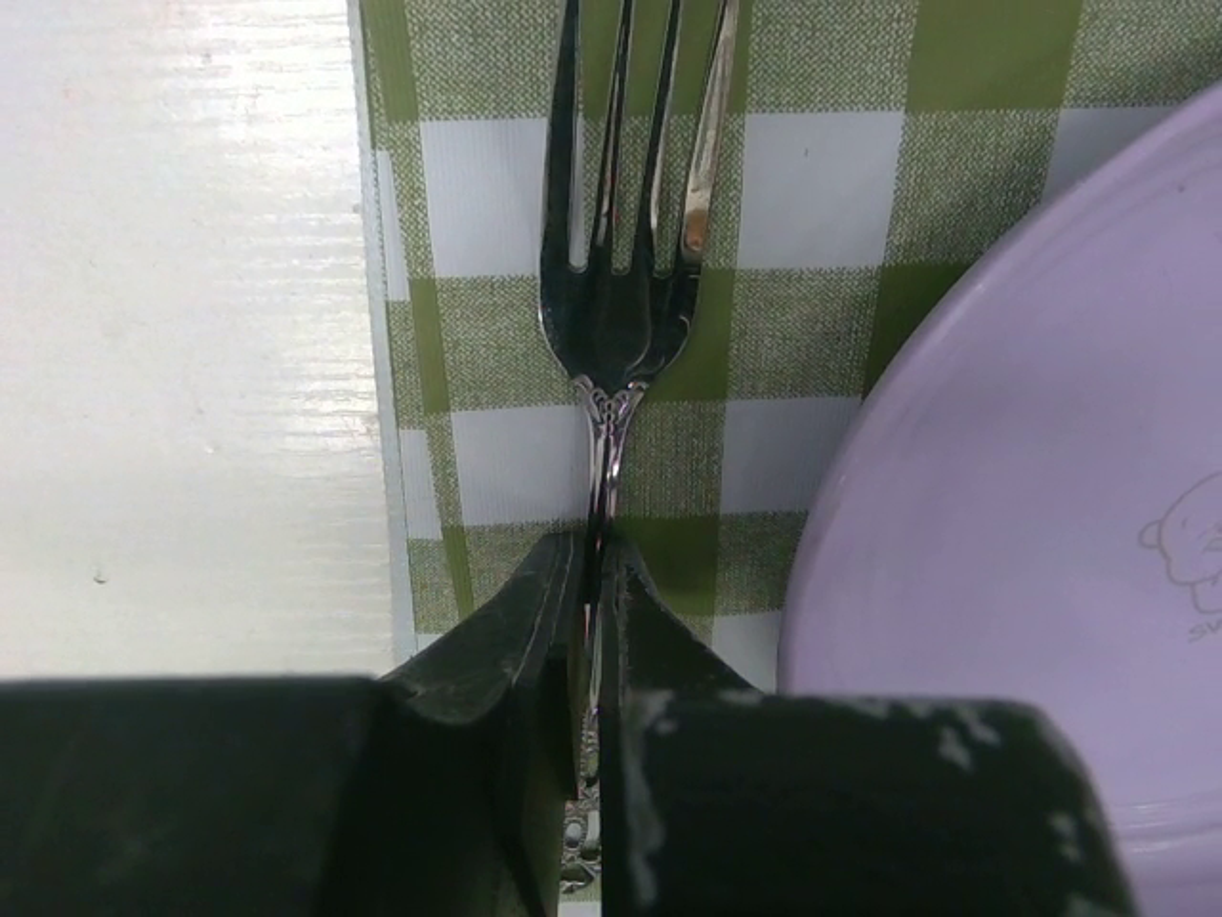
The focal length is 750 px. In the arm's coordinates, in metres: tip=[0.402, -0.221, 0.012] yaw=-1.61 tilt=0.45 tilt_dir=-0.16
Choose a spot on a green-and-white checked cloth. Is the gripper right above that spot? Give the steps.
Green-and-white checked cloth: at (902, 128)
Going straight down, the gripper lands at: (596, 547)
Offset right in the image ≈ 0.049 m
Offset up in the image ≈ 0.077 m
Image right, in the arm's axes = (cos(yaw), sin(yaw)) = (cos(-1.61), sin(-1.61)) = (-0.039, -0.999)
Image up, in the arm's axes = (-sin(yaw), cos(yaw)) = (0.999, -0.039)
Move = offset right × image right + offset up × image up = 0.049 × (-0.039, -0.999) + 0.077 × (0.999, -0.039) = (0.075, -0.052) m
Goal = tip + move = (0.402, -0.221) + (0.075, -0.052) = (0.477, -0.273) m
Length of the move = √(0.075² + (-0.052)²) = 0.091 m
Lined up (within 0.02 m)? 0.091 ≥ 0.02, so no
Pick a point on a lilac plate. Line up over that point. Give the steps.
Lilac plate: at (1012, 539)
Going straight down, the gripper lands at: (596, 547)
Offset right in the image ≈ 0.084 m
Offset up in the image ≈ 0.002 m
Image right, in the arm's axes = (cos(yaw), sin(yaw)) = (cos(-1.61), sin(-1.61)) = (-0.039, -0.999)
Image up, in the arm's axes = (-sin(yaw), cos(yaw)) = (0.999, -0.039)
Move = offset right × image right + offset up × image up = 0.084 × (-0.039, -0.999) + 0.002 × (0.999, -0.039) = (-0.001, -0.084) m
Goal = tip + move = (0.402, -0.221) + (-0.001, -0.084) = (0.401, -0.305) m
Length of the move = √((-0.001)² + (-0.084)²) = 0.084 m
Lined up before moving (within 0.02 m)? 0.084 ≥ 0.02, so no
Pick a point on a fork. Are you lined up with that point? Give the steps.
Fork: at (617, 325)
Going straight down, the gripper lands at: (596, 547)
Offset right in the image ≈ 0.004 m
Offset up in the image ≈ 0.046 m
Image right, in the arm's axes = (cos(yaw), sin(yaw)) = (cos(-1.61), sin(-1.61)) = (-0.039, -0.999)
Image up, in the arm's axes = (-sin(yaw), cos(yaw)) = (0.999, -0.039)
Move = offset right × image right + offset up × image up = 0.004 × (-0.039, -0.999) + 0.046 × (0.999, -0.039) = (0.046, -0.006) m
Goal = tip + move = (0.402, -0.221) + (0.046, -0.006) = (0.448, -0.227) m
Length of the move = √(0.046² + (-0.006)²) = 0.046 m
Lined up (within 0.02 m)? 0.046 ≥ 0.02, so no
